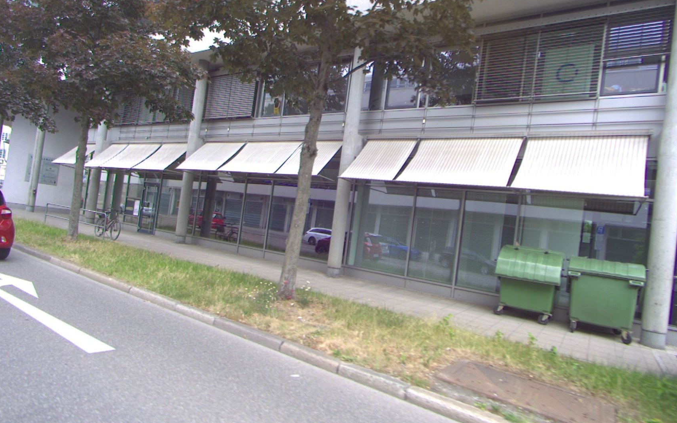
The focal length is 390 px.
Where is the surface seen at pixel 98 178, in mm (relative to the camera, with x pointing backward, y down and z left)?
(-20062, -1553, 11835)

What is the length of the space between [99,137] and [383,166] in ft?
53.6

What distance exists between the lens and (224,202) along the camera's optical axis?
18173mm

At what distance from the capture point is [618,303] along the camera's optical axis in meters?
7.10

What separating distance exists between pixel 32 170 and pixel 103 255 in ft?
65.9

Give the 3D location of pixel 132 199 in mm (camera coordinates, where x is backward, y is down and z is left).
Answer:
(-19162, -556, 9756)

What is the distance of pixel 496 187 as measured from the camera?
8.22 m

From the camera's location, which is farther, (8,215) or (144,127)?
(144,127)

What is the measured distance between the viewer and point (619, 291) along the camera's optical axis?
7.11m

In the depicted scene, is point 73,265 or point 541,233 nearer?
point 73,265

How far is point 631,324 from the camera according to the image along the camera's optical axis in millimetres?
6987

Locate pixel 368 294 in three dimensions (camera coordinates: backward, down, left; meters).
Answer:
(-9.17, 1.89, -0.73)

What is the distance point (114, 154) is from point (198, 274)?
13.9 m

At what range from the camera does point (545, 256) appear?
802cm

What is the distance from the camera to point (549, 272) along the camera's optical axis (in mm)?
7694

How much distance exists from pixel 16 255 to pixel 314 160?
617 centimetres

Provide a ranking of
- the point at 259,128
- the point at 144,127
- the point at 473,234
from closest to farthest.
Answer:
1. the point at 473,234
2. the point at 259,128
3. the point at 144,127

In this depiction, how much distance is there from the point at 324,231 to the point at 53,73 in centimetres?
1757

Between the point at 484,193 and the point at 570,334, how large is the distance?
13.3ft

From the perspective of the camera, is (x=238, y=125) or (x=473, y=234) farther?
(x=238, y=125)

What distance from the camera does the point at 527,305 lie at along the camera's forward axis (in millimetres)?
8040

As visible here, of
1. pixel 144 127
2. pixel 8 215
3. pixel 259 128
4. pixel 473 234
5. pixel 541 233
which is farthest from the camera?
pixel 144 127

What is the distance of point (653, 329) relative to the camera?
273 inches
